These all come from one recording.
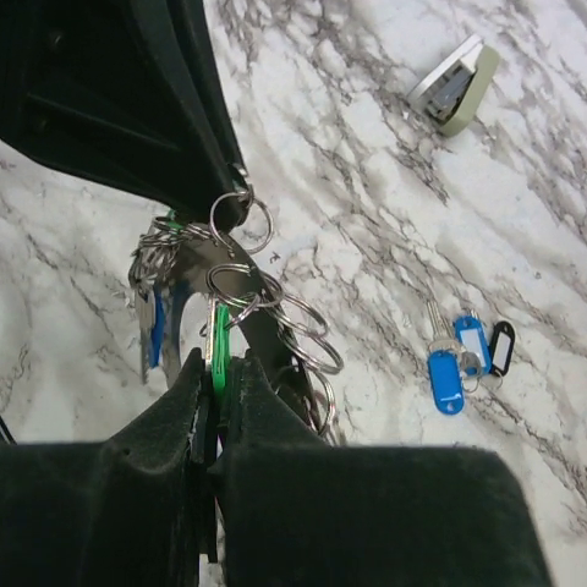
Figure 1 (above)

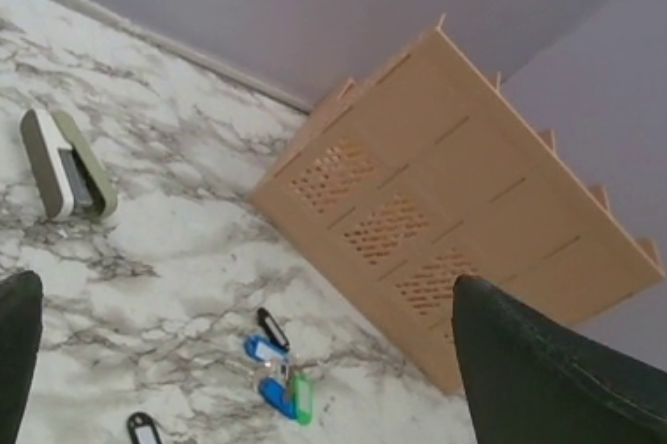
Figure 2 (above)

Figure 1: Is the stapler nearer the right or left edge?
right

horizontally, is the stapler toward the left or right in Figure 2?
left

